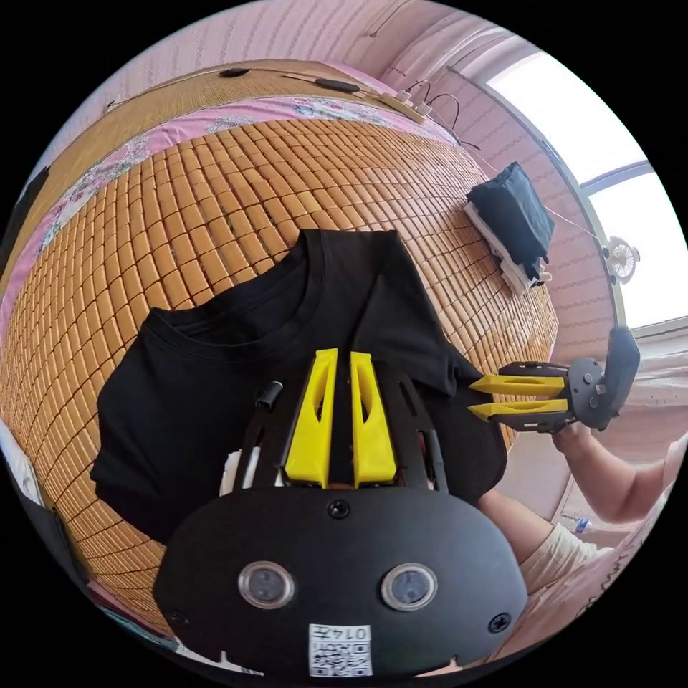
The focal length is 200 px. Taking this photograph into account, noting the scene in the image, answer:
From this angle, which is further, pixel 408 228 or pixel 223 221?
pixel 408 228

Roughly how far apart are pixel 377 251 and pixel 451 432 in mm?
279

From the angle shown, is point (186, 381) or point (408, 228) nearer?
point (186, 381)

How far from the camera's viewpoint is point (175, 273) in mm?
152

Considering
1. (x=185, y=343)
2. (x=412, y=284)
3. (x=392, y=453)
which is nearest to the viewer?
(x=392, y=453)

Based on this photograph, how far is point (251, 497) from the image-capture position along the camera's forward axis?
4.6cm

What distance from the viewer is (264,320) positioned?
179mm

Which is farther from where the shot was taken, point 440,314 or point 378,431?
point 440,314

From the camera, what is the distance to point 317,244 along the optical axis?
201 mm

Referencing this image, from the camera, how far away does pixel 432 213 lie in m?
0.301

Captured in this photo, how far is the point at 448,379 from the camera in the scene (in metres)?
0.254

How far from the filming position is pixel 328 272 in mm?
206

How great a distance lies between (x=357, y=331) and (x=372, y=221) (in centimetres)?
16.2

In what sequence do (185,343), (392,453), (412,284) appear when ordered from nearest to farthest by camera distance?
(392,453) → (185,343) → (412,284)

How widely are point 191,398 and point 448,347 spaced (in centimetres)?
30.7

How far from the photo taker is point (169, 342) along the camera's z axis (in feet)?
0.474

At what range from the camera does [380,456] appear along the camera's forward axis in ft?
0.213

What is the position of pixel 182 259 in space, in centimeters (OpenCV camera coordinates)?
(-17.0, -9.6, 15.4)

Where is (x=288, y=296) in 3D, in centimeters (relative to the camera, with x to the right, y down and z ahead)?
(-5.7, -5.4, 19.0)

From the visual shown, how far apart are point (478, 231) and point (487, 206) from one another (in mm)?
72

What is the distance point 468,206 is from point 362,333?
40.4 cm

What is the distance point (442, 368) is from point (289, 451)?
23.4cm

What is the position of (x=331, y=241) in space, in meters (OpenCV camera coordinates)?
(-0.017, -0.124, 0.210)
